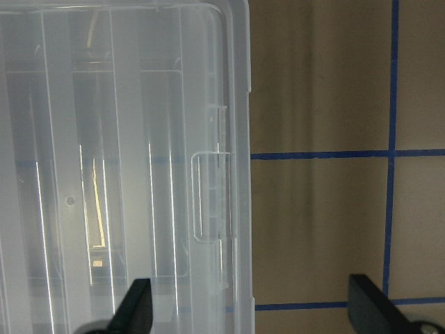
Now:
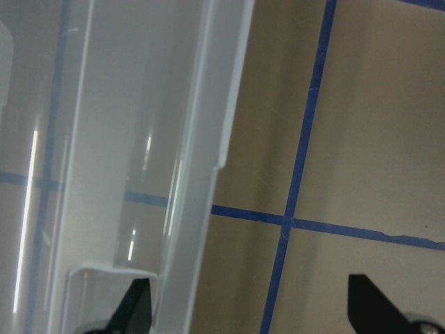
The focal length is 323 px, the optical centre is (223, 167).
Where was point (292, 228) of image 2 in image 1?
[395, 157]
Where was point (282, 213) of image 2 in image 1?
[388, 148]
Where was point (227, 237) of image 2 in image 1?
[354, 172]
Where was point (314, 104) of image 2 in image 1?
[396, 70]
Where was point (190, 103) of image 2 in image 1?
[315, 88]
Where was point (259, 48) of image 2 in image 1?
[353, 42]
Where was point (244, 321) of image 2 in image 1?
[376, 228]
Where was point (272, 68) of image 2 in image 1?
[364, 53]
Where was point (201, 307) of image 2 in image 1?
[345, 223]
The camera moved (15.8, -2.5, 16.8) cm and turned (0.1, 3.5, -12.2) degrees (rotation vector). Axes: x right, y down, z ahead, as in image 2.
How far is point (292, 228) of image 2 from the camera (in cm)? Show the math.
Same point in image 1: (395, 157)
Lens distortion: small
Corrected for the turn = (395, 157) rotated by (-0.1, -3.5, 12.2) degrees = (369, 191)
Shift in x = 369 - 292 = 77 px
Pixels from centre = 369 - 223 = 146 px
Depth = (focal length * move right - pixels from centre * move ahead) / shift = (323 * 15.8 - 146 * 16.8) / 77 = (5103.4 - 2452.8) / 77 = 2650.6 / 77 = 34.4 cm
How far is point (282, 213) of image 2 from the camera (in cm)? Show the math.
Same point in image 1: (388, 148)
Lens distortion: small
Corrected for the turn = (388, 148) rotated by (-0.1, -3.5, 12.2) degrees = (364, 181)
Shift in x = 364 - 282 = 82 px
Pixels from centre = 364 - 223 = 141 px
Depth = (focal length * move right - pixels from centre * move ahead) / shift = (323 * 15.8 - 141 * 16.8) / 82 = (5103.4 - 2368.8) / 82 = 2734.6 / 82 = 33.3 cm
